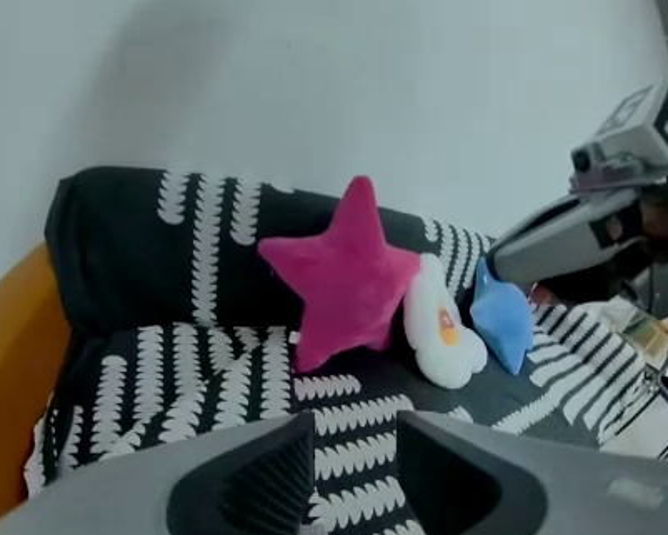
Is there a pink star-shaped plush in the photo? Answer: Yes, there is.
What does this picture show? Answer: A gripper's jaws face some soft plush shapes resting on patterned black and white fabric, with another robotic device at the right.
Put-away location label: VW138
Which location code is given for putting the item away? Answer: VW138
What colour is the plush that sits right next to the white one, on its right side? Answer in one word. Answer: Blue
depth from camera for the blanket at pixel (234, 367)
[inches] Answer: 16 inches
In this picture, how far from the camera is the point at (347, 217) in inches? Answer: 17 inches
